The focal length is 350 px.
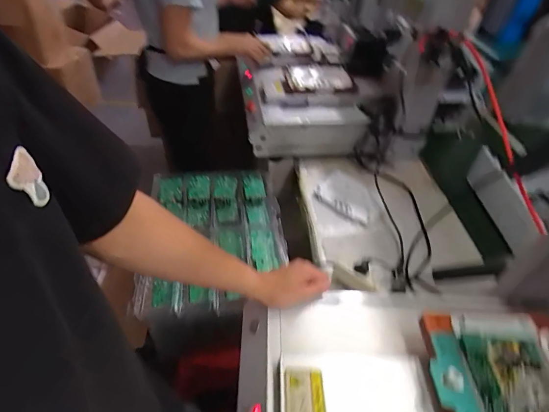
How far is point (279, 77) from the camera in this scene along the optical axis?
118.5 centimetres

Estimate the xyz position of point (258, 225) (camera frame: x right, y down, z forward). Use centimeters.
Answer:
(-4.6, 5.5, 97.2)

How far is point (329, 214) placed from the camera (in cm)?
94.1

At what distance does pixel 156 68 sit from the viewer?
3.595 feet

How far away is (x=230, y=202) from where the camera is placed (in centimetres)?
104.2

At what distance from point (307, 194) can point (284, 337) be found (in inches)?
20.11

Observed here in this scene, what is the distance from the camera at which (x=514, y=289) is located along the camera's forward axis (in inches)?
24.08

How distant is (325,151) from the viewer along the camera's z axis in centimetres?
109.3

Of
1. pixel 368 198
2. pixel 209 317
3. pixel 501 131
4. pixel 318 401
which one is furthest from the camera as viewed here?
pixel 501 131

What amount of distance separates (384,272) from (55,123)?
2.318 feet

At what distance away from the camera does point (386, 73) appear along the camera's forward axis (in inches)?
48.94

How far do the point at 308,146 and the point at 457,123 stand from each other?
55.0 cm

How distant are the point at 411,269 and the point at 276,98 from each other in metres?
0.65

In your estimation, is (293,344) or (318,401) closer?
(318,401)

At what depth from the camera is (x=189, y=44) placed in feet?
3.31

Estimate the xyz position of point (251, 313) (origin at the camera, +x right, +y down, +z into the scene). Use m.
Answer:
(-0.039, 0.180, 0.580)

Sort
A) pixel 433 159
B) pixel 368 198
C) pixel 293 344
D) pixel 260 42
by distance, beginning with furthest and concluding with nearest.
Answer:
pixel 433 159 > pixel 260 42 > pixel 368 198 > pixel 293 344

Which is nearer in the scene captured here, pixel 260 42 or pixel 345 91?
pixel 345 91

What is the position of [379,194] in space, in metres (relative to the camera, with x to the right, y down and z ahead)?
(0.298, -0.031, 0.979)

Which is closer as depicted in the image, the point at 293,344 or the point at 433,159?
the point at 293,344

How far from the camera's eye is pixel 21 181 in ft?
0.71

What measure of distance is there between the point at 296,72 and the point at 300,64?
3.5 cm

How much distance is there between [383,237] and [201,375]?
23.84 inches
